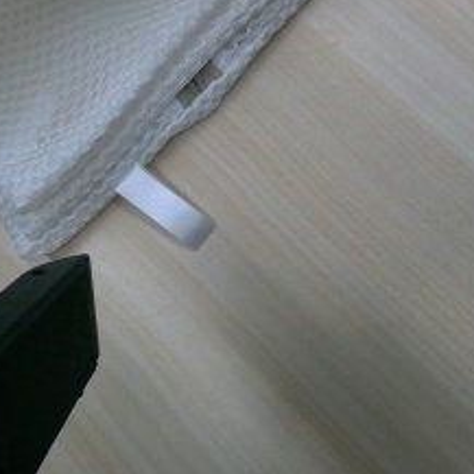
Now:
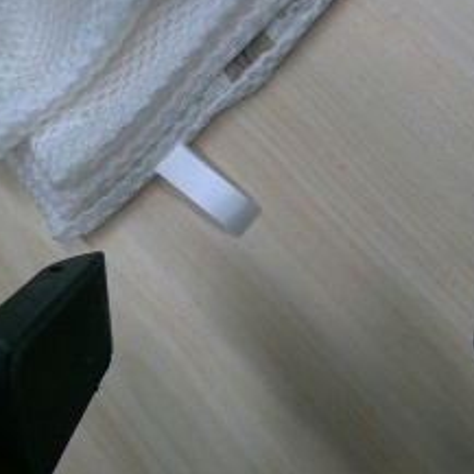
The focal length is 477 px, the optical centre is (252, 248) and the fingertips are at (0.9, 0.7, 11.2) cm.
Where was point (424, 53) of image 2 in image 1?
[359, 78]
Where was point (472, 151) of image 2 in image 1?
[405, 166]
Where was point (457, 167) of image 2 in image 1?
[393, 180]
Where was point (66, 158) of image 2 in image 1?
[27, 185]
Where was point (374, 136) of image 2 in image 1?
[317, 154]
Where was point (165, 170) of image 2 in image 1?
[124, 191]
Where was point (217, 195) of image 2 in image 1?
[174, 212]
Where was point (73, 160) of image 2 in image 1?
[34, 187]
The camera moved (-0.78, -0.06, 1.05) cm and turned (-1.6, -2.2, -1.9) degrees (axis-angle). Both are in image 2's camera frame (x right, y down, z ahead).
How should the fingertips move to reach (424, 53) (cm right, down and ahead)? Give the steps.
Match in image 1: (359, 78)
Lens distortion: small
With the camera's turn undone = (359, 78) rotated by (1.6, 2.2, 1.9) degrees = (386, 65)
Disparity in x = 386 - 424 = -38 px
Pixels from centre = 386 - 252 = 134 px
Depth = (focal length * move right - pixels from centre * move ahead) / disparity = (477 * (-0.78) - 134 * 1.05) / (-38) = (-372.06 - 140.7) / (-38) = -512.76 / (-38) = 13.5 cm
Right of the camera = (x - centre x) * depth / focal length = (424 - 252) * 13.5 / 477 = 4.9 cm
Down from the camera = (y - centre y) * depth / focal length = (53 - 248) * 13.5 / 477 = -5.5 cm
From the fingertips = (right, down, depth) - fingertips = (4.9, -5.5, 13.5) - (0.9, 0.7, 11.2) = (4.0, -6.2, 2.3) cm
Between the fingers? no
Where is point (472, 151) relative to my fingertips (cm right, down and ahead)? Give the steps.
Match in image 1: (405, 166)
Lens distortion: small
With the camera's turn undone = (405, 166) rotated by (1.6, 2.2, 1.9) degrees = (429, 157)
Disparity in x = 429 - 472 = -43 px
Pixels from centre = 429 - 252 = 177 px
Depth = (focal length * move right - pixels from centre * move ahead) / disparity = (477 * (-0.78) - 177 * 1.05) / (-43) = (-372.06 - 185.85) / (-43) = -557.91 / (-43) = 13.0 cm
Right of the camera = (x - centre x) * depth / focal length = (472 - 252) * 13.0 / 477 = 6.0 cm
Down from the camera = (y - centre y) * depth / focal length = (151 - 248) * 13.0 / 477 = -2.6 cm
From the fingertips = (right, down, depth) - fingertips = (6.0, -2.6, 13.0) - (0.9, 0.7, 11.2) = (5.1, -3.3, 1.8) cm
Between the fingers? no
